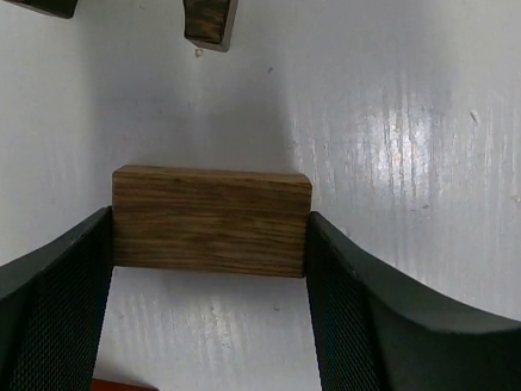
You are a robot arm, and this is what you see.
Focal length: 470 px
**How wide do my fingers need to spread to hold the mid-brown block at (184,219)?**
around 3.0 cm

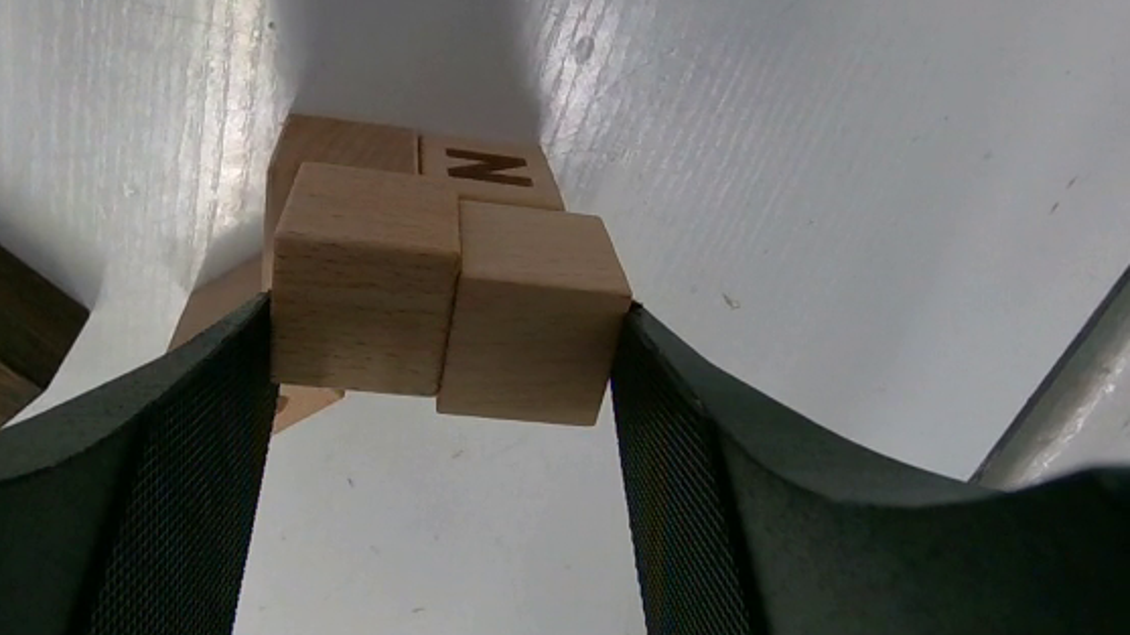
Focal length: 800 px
**How wide do my fingers need to spread to hold the small pale block at (542,303)?**
around 2.9 cm

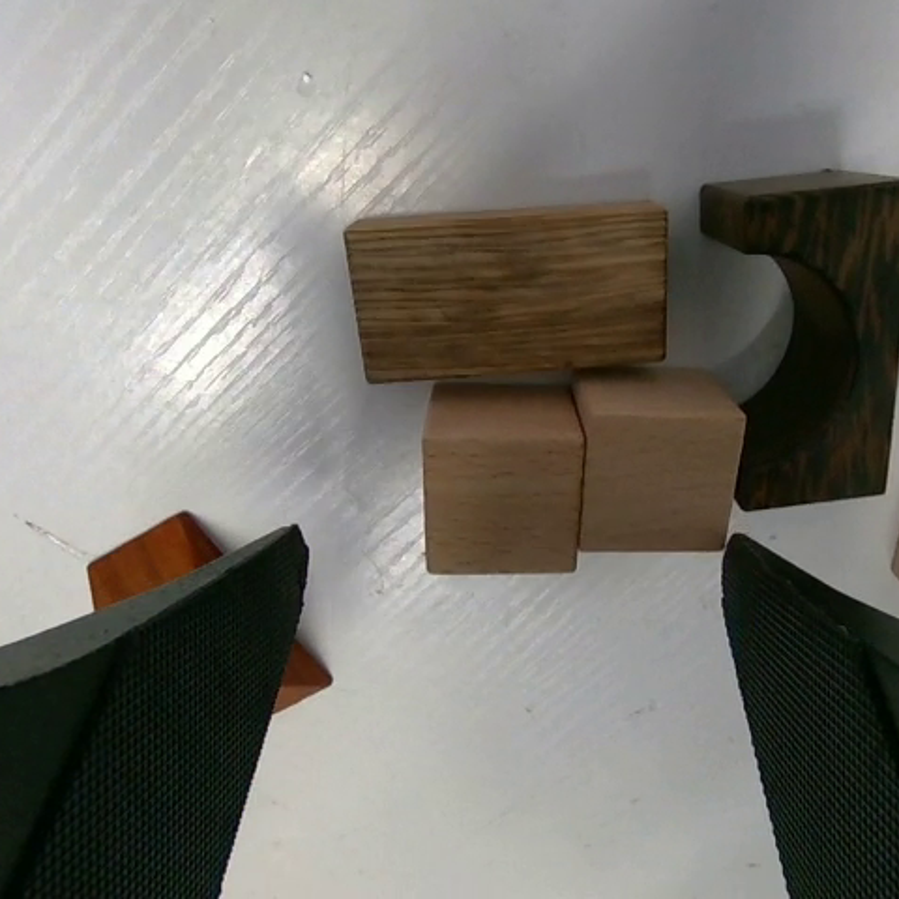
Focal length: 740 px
**How wide do my fingers need to spread to hold the brown plank at (555,289)?**
around 3.0 cm

